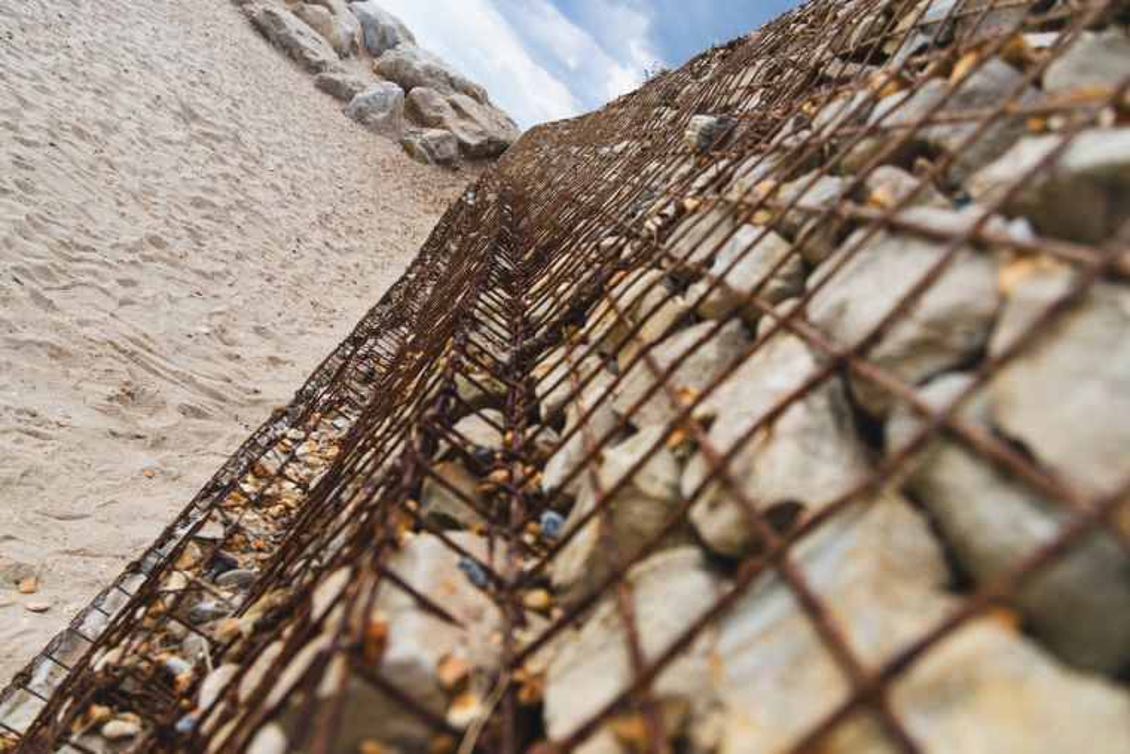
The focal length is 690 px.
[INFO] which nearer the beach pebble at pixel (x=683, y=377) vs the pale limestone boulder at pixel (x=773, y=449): The pale limestone boulder
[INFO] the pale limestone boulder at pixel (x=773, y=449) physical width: 7.6 inches
